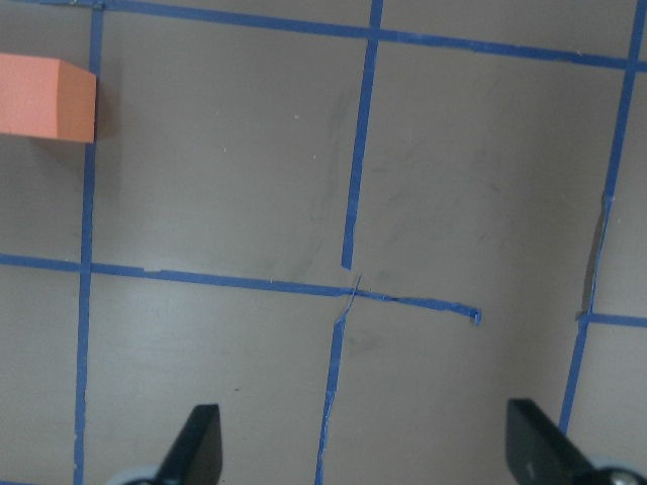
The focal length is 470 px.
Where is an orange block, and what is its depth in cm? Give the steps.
Position in the image: (48, 95)
Edges: (43, 137), (50, 58)
Span in the image = √((50 − 43)² + (137 − 58)²) = 79 px
Real span ≈ 6.0 cm
Depth = focal length × real span / span in the image = 470 × 6.0 / 79 = 35.7 cm
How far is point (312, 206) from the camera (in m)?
0.44
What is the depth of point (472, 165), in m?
0.43
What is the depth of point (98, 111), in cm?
42.3
